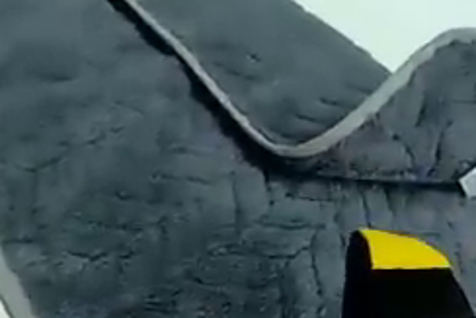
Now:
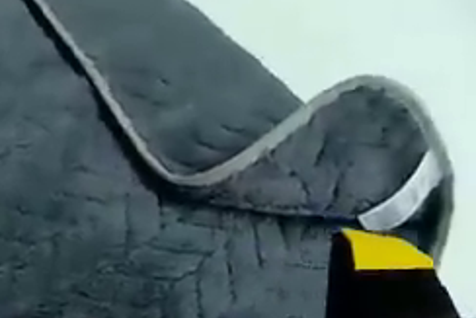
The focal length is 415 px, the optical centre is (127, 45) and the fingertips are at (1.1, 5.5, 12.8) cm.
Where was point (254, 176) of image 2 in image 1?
[360, 141]
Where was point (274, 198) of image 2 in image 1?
[380, 163]
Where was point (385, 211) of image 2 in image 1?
out of view
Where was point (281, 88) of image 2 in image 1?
[368, 60]
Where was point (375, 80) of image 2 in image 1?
[467, 33]
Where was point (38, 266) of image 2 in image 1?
[145, 254]
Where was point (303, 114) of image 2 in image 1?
[401, 75]
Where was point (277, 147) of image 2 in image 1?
[381, 109]
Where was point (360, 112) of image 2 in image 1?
[455, 67]
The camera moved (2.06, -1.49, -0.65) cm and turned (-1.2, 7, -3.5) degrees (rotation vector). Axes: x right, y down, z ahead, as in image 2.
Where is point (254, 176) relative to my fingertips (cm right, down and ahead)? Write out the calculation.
Same point in image 1: (360, 141)
Lens distortion: too large to triangulate
Depth by eye ~ 16.7 cm
Right of the camera ~ 5.5 cm
Down from the camera ~ 5.7 cm
Offset = (right, down, depth) - fingertips = (5.5, 5.7, 16.7) - (1.1, 5.5, 12.8) = (4.4, 0.2, 3.9) cm
Between the fingers? no
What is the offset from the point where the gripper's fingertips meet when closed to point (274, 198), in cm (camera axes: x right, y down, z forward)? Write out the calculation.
Same point in image 1: (380, 163)
Lens distortion: too large to triangulate
Depth by eye ~ 17.1 cm
Right of the camera ~ 6.6 cm
Down from the camera ~ 6.9 cm
Offset = (right, down, depth) - fingertips = (6.6, 6.9, 17.1) - (1.1, 5.5, 12.8) = (5.5, 1.4, 4.3) cm
Between the fingers? no
